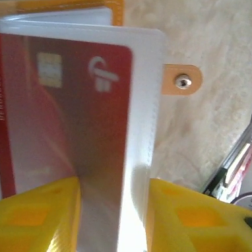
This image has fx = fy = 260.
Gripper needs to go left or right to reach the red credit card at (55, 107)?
left
